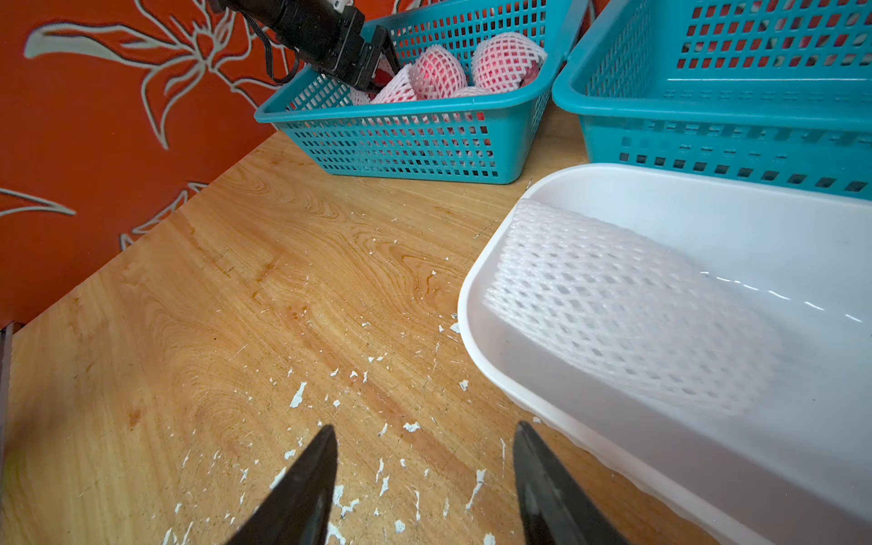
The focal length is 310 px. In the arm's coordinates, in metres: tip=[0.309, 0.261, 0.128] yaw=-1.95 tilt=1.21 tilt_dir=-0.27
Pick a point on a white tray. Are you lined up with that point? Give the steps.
White tray: pixel (767, 475)
Spot straight below the gripper: (481, 495)
Error right in the picture ~ 0.139 m
Error up in the picture ~ 0.005 m
Picture right, in the arm's axes = (cos(yaw), sin(yaw)) = (cos(-1.95), sin(-1.95)) = (-0.370, -0.929)
Picture up, in the arm's axes = (-sin(yaw), cos(yaw)) = (0.929, -0.370)
Move = error right * picture right + error up * picture up = 0.139 * (-0.370, -0.929) + 0.005 * (0.929, -0.370) = (-0.047, -0.131) m
Target = tip + move = (0.309, 0.261) + (-0.047, -0.131) = (0.262, 0.130) m
Distance to move = sqrt((-0.047)**2 + (-0.131)**2) = 0.139 m
Lined up (within 0.02 m)? 0.139 >= 0.02, so no
